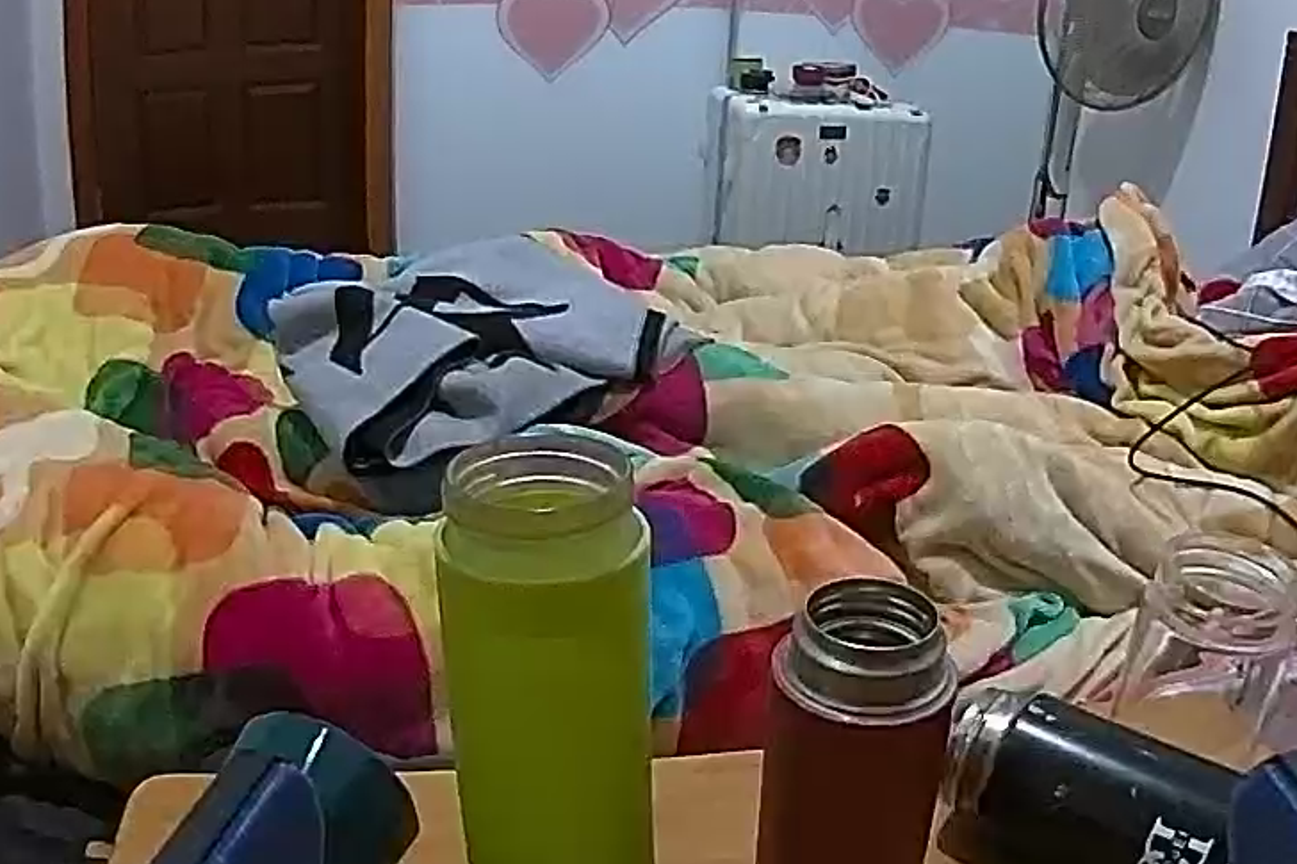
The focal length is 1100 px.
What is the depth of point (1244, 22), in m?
1.835
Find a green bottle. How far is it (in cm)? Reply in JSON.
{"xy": [544, 540], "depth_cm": 28.8}
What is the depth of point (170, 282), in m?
1.011
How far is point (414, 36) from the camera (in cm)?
204.3
